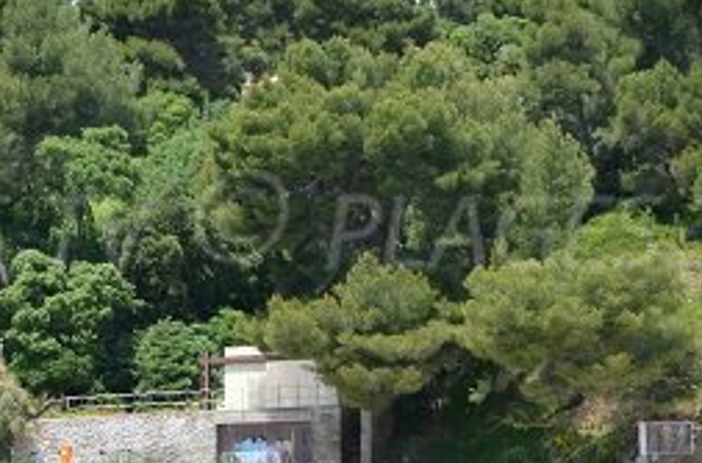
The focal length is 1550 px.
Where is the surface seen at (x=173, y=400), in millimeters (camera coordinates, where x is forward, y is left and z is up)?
(48046, 5551, -5289)

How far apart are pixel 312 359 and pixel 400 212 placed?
580cm

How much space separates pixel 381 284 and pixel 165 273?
13.2 metres

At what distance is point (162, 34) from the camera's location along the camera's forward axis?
79.4 m

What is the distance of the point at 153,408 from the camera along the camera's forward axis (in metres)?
47.2

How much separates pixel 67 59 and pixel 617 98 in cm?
2164

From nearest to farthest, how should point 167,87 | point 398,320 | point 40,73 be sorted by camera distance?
point 398,320, point 40,73, point 167,87

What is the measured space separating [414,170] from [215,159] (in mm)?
6419

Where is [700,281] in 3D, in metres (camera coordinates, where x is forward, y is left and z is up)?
(47.00, -10.59, -1.52)

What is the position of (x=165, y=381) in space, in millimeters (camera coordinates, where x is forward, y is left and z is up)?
(48681, 5886, -4743)

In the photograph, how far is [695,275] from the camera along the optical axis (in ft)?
156

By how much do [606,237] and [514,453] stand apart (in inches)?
309

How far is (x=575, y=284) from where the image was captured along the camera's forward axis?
37776 mm

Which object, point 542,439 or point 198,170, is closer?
point 542,439

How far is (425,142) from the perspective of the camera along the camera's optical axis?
43.9 meters

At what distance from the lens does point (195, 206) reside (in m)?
52.3

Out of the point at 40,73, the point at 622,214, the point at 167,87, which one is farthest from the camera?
the point at 167,87

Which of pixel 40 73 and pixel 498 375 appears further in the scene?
pixel 40 73

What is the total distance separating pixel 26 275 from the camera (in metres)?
48.6

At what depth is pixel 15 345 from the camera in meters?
49.0

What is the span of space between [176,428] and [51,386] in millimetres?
4916

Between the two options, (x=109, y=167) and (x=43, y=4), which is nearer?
(x=109, y=167)

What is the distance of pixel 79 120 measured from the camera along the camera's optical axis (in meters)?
60.9
